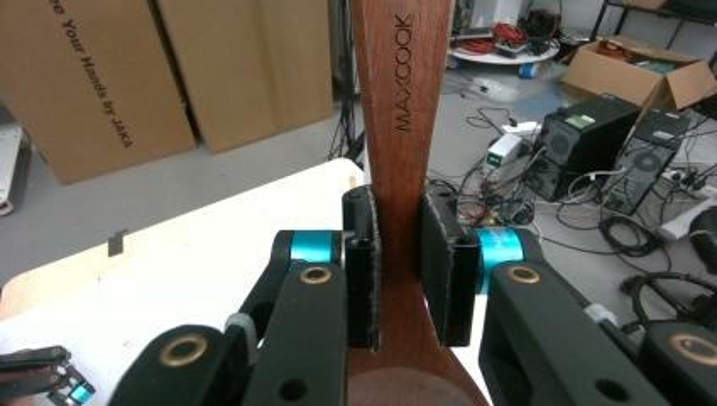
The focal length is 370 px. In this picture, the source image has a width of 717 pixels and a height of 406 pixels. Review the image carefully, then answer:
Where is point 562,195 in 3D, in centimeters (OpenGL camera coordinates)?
(85.1, 2.9, -152.5)

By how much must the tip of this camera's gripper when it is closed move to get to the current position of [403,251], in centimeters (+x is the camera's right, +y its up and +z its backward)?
(0.3, -0.6, 1.5)

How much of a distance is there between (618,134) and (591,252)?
482 millimetres

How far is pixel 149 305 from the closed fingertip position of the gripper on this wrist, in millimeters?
488

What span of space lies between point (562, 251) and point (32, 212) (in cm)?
214.9

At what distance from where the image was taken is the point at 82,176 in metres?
1.664

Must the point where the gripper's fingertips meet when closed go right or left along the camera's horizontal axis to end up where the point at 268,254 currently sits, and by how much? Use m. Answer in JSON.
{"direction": "left", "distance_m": 0.143}

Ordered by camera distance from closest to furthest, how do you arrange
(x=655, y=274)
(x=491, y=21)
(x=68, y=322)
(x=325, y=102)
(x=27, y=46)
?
(x=68, y=322), (x=655, y=274), (x=27, y=46), (x=325, y=102), (x=491, y=21)

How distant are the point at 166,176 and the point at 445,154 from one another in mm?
1342

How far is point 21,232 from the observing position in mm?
1461

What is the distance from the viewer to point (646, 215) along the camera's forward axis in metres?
1.458

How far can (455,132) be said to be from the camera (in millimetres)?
1973

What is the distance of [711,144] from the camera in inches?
69.93

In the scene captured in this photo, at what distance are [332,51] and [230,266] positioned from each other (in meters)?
1.777

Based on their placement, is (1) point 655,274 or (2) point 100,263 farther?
(1) point 655,274

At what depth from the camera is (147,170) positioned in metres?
1.756

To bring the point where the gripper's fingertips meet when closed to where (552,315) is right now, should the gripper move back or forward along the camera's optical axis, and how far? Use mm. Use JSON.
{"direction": "back", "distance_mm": 56}

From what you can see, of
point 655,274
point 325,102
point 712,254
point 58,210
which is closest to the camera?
point 712,254

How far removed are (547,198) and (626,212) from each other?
29.0cm

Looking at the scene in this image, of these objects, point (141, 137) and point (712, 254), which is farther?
point (141, 137)

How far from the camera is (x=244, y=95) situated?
5.761ft

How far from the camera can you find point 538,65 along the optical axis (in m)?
2.477

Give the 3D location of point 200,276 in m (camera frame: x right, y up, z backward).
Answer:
(-0.224, -0.105, -0.520)

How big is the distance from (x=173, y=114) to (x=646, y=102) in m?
2.296

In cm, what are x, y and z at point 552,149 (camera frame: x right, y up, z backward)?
(76.7, 20.8, -144.7)

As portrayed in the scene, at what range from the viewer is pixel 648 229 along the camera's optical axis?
139.0 cm

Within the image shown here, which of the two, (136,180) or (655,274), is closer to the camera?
(655,274)
